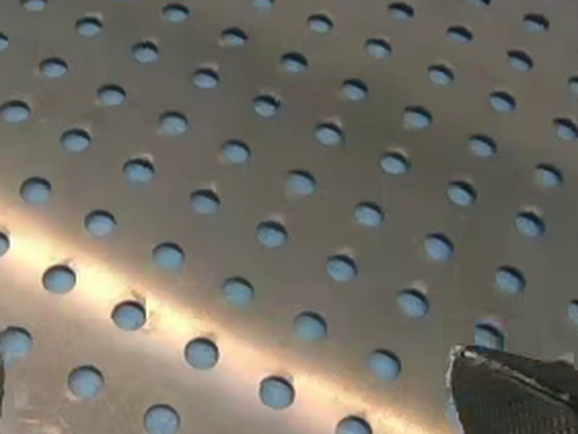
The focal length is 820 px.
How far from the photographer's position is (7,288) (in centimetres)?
19.6

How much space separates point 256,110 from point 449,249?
6.9cm

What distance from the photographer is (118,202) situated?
0.217 m

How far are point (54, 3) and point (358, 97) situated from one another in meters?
0.099

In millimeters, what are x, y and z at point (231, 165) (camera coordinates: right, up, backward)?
(-17, 15, -234)

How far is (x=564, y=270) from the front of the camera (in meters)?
0.241

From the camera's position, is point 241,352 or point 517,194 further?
point 517,194

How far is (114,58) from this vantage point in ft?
0.807

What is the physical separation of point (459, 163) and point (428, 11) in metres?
0.064

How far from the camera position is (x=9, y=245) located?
0.204m

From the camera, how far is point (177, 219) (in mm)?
219

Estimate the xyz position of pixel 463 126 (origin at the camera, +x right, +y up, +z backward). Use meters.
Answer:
(0.051, 0.027, -0.263)

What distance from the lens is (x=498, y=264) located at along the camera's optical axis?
0.775 ft

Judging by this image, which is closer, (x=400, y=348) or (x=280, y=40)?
(x=400, y=348)

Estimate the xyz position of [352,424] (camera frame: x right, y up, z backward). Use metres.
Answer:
(0.015, -0.050, -0.201)

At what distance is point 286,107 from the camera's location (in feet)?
0.825

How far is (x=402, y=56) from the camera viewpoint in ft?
0.900

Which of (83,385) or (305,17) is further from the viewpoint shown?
(305,17)

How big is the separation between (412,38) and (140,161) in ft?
0.343

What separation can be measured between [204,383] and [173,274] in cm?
3.1

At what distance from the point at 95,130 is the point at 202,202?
37 mm
